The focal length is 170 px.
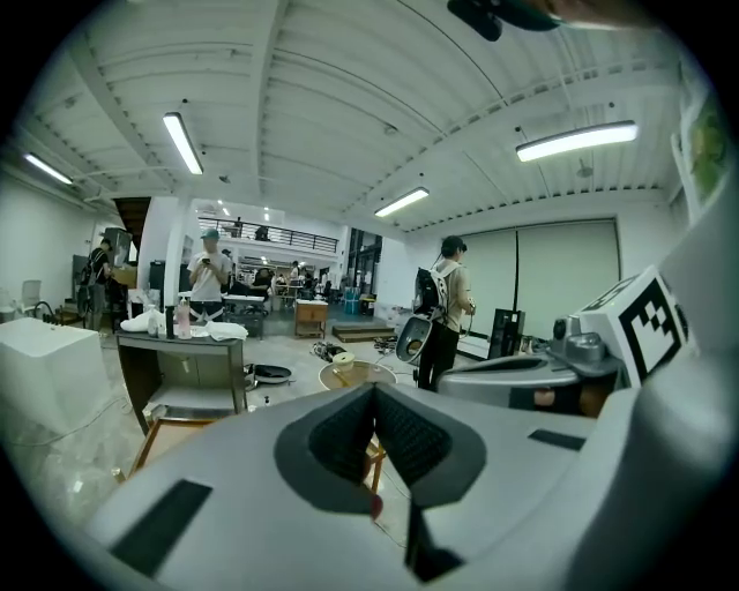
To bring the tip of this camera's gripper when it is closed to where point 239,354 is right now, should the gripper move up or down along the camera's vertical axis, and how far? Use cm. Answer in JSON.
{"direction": "down", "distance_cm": 35.5}

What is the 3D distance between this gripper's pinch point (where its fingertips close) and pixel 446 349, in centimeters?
147.4

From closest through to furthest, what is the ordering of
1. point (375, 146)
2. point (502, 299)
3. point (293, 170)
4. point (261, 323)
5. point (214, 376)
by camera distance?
point (214, 376)
point (375, 146)
point (293, 170)
point (502, 299)
point (261, 323)

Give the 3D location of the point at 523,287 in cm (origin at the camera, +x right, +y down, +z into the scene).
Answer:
(267.9, -17.6, 244.8)

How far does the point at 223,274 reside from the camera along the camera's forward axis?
1.617 meters

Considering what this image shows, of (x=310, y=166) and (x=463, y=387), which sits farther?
(x=310, y=166)

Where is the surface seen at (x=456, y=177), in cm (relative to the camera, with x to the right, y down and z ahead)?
(125.5, -174.7, 206.0)

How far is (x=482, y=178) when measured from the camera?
194.3 centimetres

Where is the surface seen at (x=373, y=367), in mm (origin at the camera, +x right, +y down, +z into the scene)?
(37, 644, 1543)

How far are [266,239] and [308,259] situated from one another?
55.19 inches

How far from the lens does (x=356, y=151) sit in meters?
1.848

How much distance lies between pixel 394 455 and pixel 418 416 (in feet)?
0.122

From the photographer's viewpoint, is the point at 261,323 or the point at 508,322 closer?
the point at 508,322

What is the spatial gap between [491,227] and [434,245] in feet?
4.388

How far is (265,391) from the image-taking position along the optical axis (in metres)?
1.476

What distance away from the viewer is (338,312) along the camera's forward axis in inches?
217.70

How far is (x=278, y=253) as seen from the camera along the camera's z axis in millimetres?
4688

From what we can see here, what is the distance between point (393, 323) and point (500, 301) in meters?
2.513

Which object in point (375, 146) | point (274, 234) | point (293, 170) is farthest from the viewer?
point (274, 234)

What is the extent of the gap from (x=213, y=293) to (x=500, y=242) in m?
4.503

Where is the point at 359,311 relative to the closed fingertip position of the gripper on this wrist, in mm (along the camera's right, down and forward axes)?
(-329, 373, 5525)

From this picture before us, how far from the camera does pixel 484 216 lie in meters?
2.844

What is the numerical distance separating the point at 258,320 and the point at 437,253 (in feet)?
13.744

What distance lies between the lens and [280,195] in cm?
296.1

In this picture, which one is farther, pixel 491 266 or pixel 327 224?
pixel 327 224

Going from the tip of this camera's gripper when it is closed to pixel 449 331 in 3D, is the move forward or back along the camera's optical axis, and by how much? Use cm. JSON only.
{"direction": "forward", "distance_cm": 124.7}

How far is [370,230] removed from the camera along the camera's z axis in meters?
4.090
